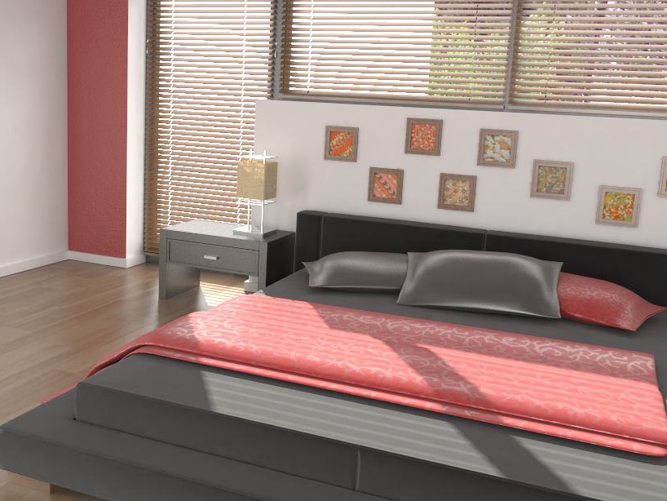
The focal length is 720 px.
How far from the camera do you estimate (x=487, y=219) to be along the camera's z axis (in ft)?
13.1

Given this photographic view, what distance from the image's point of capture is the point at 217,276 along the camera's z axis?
4.91 metres

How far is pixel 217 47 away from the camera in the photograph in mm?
4748

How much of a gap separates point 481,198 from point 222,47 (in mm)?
2020

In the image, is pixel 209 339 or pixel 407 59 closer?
pixel 209 339

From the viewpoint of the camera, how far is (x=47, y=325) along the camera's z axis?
3695 millimetres

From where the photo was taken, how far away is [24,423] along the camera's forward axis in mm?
2202

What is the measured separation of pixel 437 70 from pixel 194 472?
3.02 m

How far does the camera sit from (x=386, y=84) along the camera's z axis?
434cm

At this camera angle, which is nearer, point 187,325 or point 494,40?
point 187,325

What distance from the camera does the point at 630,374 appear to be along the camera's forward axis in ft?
8.28

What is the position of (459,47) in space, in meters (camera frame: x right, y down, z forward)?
(0.73, -1.17, 4.18)

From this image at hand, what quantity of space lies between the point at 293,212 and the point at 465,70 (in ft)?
4.29

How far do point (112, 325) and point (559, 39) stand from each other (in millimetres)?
2861

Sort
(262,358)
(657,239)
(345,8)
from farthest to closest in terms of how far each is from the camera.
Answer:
(345,8), (657,239), (262,358)

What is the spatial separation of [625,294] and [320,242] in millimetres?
1660

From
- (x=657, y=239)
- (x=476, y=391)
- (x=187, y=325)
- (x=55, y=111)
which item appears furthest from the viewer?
(x=55, y=111)

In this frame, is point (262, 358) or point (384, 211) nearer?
point (262, 358)

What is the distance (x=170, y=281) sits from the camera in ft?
14.2

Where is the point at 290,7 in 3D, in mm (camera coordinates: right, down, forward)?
(-267, -1513, 4453)

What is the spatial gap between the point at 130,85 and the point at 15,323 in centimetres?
187

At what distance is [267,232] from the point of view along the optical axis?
4.19 meters

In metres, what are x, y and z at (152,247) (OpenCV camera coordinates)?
(-1.29, -0.02, 5.13)
